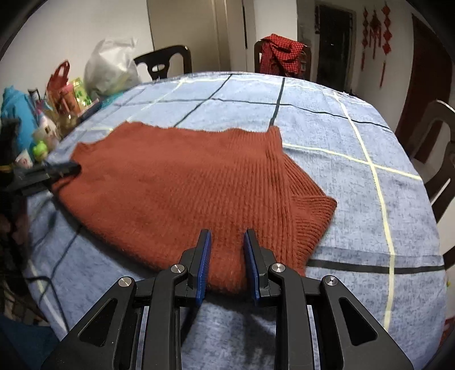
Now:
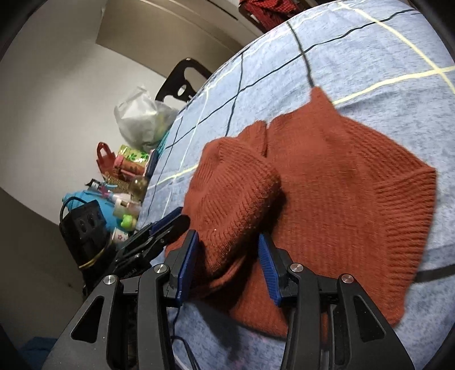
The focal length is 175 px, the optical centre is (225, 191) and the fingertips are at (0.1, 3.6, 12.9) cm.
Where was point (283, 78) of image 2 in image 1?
[251, 110]
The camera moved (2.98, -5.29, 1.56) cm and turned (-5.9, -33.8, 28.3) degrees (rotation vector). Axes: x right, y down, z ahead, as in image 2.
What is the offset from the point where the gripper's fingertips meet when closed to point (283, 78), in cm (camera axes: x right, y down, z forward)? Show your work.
Match in image 1: (251, 110)
Lens distortion: too large to triangulate
Depth by eye ~ 21.6 cm
Right of the camera ~ 8.7 cm
Down from the camera ~ -17.0 cm
From the fingertips = (right, down, depth) - fingertips = (8.7, -17.0, 21.6) - (0.1, 3.6, 12.9) = (8.6, -20.6, 8.7) cm
Is that point where the fingertips would close? no
